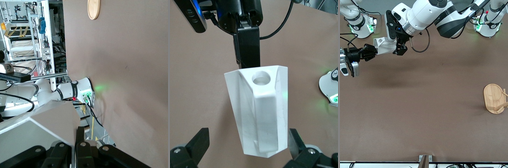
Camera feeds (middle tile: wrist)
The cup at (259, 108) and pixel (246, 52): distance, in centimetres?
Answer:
11.1 cm
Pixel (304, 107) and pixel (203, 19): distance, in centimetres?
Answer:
55.5 cm
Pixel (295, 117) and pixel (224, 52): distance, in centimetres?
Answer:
46.3 cm
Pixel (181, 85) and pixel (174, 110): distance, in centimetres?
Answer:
10.6 cm
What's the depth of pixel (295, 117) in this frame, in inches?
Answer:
23.6 in
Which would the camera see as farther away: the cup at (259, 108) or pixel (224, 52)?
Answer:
Pixel (224, 52)
